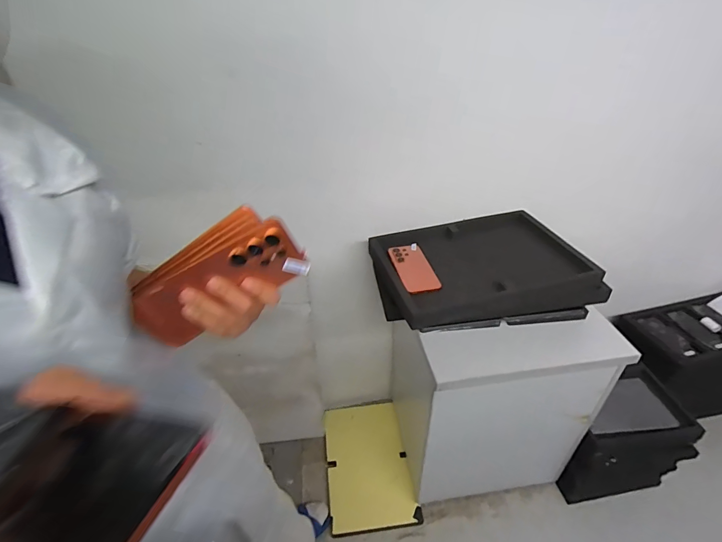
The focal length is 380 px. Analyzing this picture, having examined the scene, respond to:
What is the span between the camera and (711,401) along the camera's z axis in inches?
49.45

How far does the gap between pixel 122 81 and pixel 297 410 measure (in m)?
1.071

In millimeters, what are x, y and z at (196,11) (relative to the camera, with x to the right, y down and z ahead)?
(-217, -343, 501)

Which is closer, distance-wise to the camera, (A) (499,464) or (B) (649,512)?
(A) (499,464)

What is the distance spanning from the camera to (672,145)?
162.2cm

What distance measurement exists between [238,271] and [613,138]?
5.332 feet

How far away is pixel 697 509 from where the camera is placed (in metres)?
1.229

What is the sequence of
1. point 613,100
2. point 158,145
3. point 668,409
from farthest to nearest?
point 613,100 > point 668,409 > point 158,145

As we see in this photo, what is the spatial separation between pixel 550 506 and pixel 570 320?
0.623m

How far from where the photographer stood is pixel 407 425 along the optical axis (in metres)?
1.301

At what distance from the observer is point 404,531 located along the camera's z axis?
3.568 feet

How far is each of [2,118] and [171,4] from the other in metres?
0.282

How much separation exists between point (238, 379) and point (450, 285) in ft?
2.274

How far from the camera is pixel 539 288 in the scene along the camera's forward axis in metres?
0.767

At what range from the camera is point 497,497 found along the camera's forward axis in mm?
1170

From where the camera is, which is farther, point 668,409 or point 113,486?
point 668,409

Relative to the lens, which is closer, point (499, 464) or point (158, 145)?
point (158, 145)

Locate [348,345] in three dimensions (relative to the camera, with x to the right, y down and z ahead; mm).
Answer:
(-38, 233, 1186)

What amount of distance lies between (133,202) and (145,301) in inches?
4.91

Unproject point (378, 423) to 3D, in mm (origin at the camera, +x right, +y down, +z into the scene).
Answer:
(64, 539, 1341)

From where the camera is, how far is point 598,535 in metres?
1.059

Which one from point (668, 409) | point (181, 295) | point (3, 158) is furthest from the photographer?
point (668, 409)

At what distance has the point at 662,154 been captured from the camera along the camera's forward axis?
1.578 m
